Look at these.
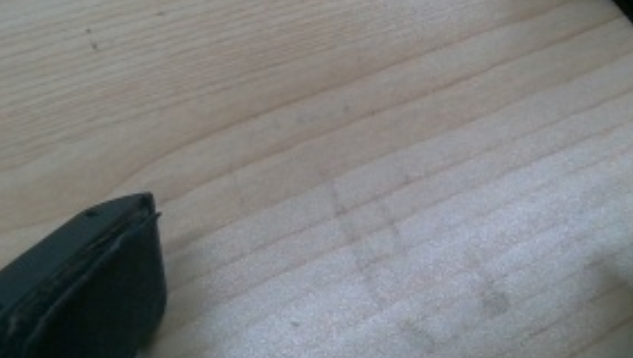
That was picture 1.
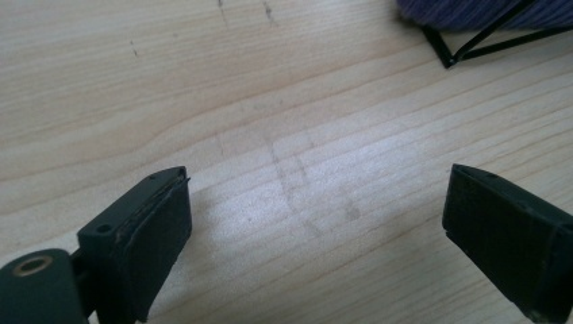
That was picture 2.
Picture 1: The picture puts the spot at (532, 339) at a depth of ninety-six millimetres.
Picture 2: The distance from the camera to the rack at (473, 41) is one hundred twenty-nine millimetres.
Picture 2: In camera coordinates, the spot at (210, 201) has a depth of one hundred sixteen millimetres.
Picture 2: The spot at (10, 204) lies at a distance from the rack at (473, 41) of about two hundred millimetres.
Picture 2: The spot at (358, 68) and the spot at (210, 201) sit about ninety millimetres from each other.
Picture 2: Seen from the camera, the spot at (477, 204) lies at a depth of seventy-eight millimetres.
